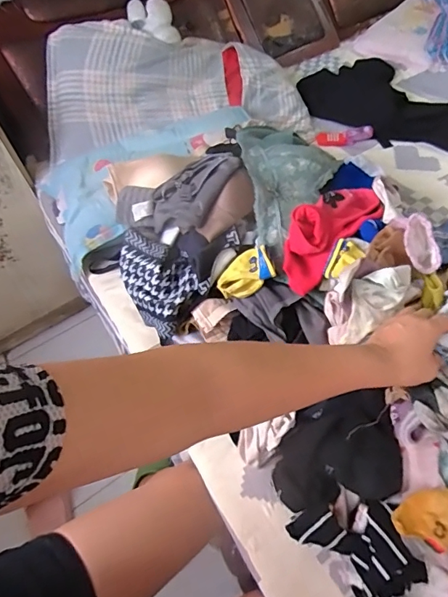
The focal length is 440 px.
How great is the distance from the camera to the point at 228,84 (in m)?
1.118

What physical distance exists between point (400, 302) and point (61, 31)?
1053 millimetres

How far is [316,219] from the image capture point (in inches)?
24.30

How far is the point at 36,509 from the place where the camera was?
939mm

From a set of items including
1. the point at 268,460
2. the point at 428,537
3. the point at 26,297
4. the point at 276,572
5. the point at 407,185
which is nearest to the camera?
the point at 428,537

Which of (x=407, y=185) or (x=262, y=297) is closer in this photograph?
(x=262, y=297)

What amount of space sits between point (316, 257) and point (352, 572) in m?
0.385

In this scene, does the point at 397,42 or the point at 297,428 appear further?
the point at 397,42

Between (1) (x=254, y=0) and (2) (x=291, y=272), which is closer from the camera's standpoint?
(2) (x=291, y=272)

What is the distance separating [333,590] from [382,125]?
0.997m

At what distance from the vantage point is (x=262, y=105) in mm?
1126

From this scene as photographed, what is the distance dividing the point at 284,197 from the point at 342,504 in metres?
0.441

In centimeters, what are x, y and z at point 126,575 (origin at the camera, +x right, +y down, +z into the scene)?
(-11.8, 34.0, 59.4)

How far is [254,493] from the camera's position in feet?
2.001

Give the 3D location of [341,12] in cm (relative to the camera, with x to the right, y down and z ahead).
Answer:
(41.5, -101.3, 144.0)

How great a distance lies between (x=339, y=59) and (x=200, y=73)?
1.685 feet

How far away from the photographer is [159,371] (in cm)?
34.6

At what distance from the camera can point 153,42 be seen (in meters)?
1.070

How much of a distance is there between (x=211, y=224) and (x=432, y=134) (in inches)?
28.61

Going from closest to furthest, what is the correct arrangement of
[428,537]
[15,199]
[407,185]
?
[428,537], [407,185], [15,199]

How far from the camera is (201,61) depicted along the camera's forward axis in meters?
1.121

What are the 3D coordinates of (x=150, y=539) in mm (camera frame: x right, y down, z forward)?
(-92, 309, 613)

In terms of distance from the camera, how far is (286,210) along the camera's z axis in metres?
0.665
